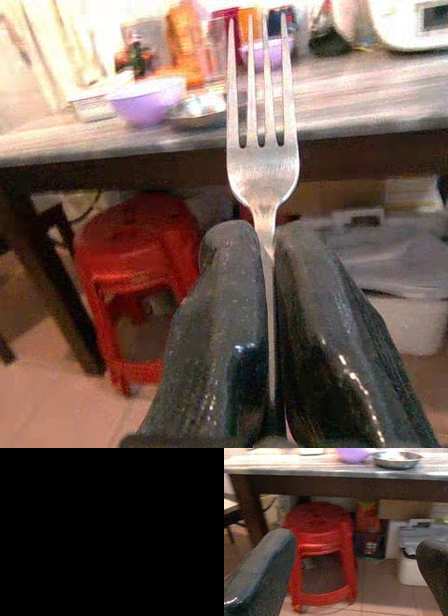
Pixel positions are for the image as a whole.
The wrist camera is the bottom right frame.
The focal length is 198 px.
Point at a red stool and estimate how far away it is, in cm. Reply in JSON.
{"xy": [320, 545], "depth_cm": 78.0}
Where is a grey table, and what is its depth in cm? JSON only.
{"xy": [336, 465], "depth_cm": 60.8}
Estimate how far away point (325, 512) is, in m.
0.879
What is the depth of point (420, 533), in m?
1.070
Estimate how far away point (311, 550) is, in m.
0.783
